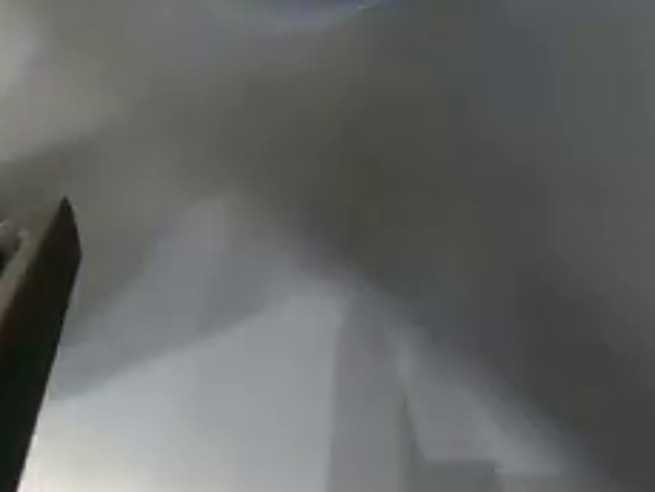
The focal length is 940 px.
what depth is point x=170, y=47 at
Roughly is fine. -> 319 millimeters
Is distance camera to point x=616, y=184 smaller than 130 millimeters? -> no
Is the camera more than 400 millimeters away from point x=564, y=241? -> no
Compute the depth of point x=582, y=290 in camera coordinates. Roughly is fine. -> 267 millimeters
How far away from the viewer does point x=436, y=284 sit? Roughly is fine. -> 273 millimeters
